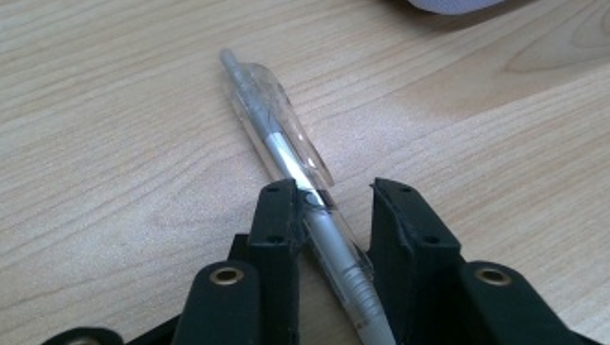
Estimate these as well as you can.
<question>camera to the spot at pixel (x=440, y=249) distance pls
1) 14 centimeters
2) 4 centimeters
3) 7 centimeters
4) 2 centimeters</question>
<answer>3</answer>
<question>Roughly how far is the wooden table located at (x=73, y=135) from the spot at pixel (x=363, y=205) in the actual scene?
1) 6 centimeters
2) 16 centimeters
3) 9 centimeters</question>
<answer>3</answer>
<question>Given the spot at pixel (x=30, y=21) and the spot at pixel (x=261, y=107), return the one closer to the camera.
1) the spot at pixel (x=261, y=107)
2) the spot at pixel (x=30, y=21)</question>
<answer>1</answer>
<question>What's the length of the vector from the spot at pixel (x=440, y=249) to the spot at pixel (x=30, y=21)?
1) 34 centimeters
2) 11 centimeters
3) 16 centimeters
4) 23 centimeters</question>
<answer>3</answer>
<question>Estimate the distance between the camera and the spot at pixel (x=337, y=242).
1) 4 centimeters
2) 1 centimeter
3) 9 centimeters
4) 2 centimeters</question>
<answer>3</answer>
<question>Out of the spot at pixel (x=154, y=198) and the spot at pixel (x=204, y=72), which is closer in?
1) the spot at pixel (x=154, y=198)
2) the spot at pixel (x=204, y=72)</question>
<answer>1</answer>
